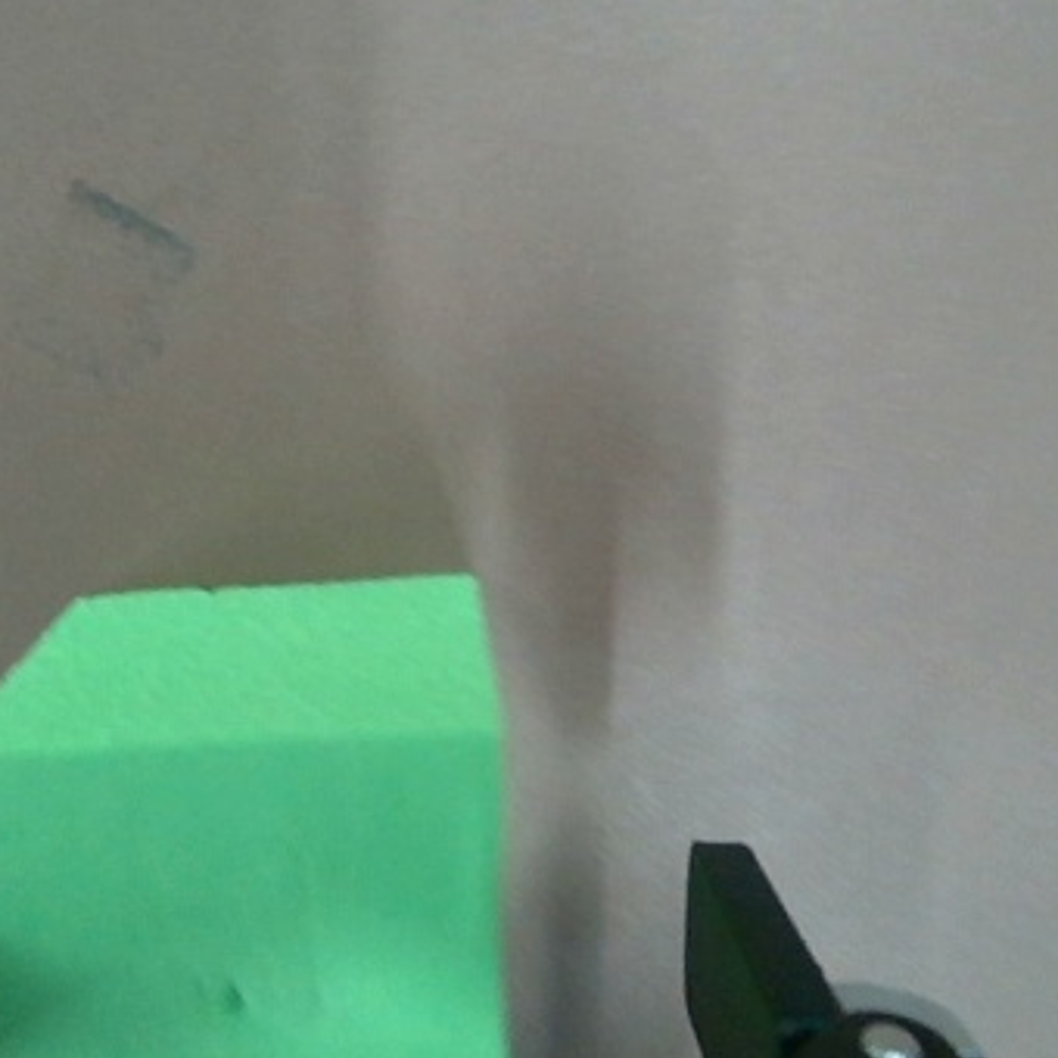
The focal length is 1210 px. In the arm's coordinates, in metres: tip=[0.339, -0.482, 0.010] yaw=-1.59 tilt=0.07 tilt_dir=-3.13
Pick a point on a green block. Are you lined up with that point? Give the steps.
Green block: at (228, 891)
Spot straight below the gripper: (332, 911)
Error right in the image ≈ -0.007 m
Error up in the image ≈ 0.023 m
Image right, in the arm's axes = (cos(yaw), sin(yaw)) = (cos(-1.59), sin(-1.59)) = (-0.019, -1.000)
Image up, in the arm's axes = (-sin(yaw), cos(yaw)) = (1.000, -0.019)
Move = error right * image right + error up * image up = -0.007 * (-0.019, -1.000) + 0.023 * (1.000, -0.019) = (0.023, 0.007) m
Target = tip + move = (0.339, -0.482) + (0.023, 0.007) = (0.362, -0.475) m
Length of the move = sqrt(0.023^2 + 0.007^2) = 0.024 m
Lined up (within 0.02 m)? 0.024 >= 0.02, so no
